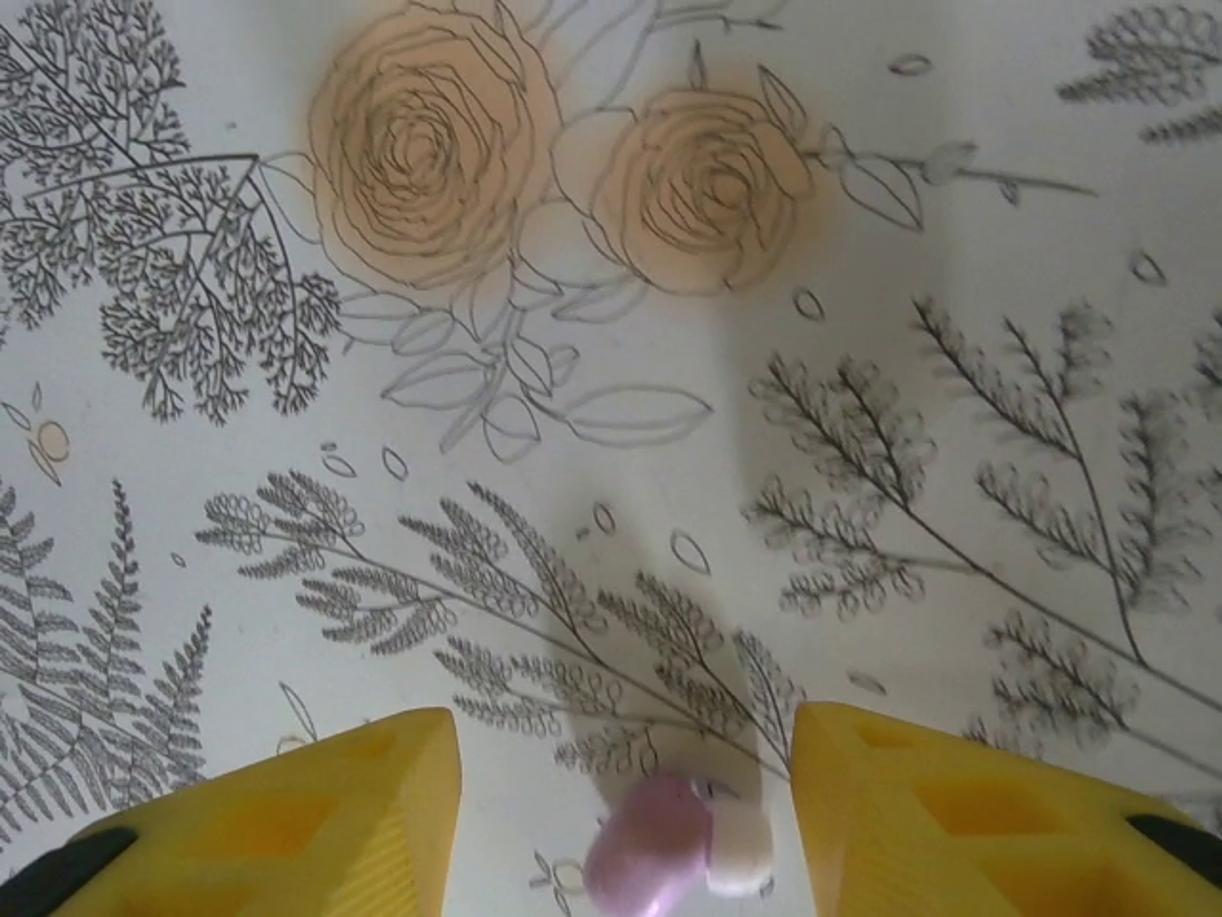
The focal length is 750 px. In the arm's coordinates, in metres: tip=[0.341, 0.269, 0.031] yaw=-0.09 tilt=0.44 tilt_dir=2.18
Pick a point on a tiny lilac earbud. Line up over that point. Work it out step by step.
Tiny lilac earbud: at (680, 831)
Going straight down, the gripper lands at: (657, 689)
Offset right in the picture ≈ 0.005 m
Offset up in the picture ≈ -0.016 m
Picture right, in the arm's axes = (cos(yaw), sin(yaw)) = (cos(-0.09), sin(-0.09)) = (0.996, -0.090)
Picture up, in the arm's axes = (-sin(yaw), cos(yaw)) = (0.090, 0.996)
Move = offset right · picture right + offset up · picture up = 0.005 · (0.996, -0.090) + (-0.016) · (0.090, 0.996) = (0.004, -0.016) m
Target = tip + move = (0.341, 0.269) + (0.004, -0.016) = (0.345, 0.253) m
Length of the move = √(0.004² + (-0.016)²) = 0.016 m
Lined up already (within 0.02 m)? 0.016 < 0.02, so yes
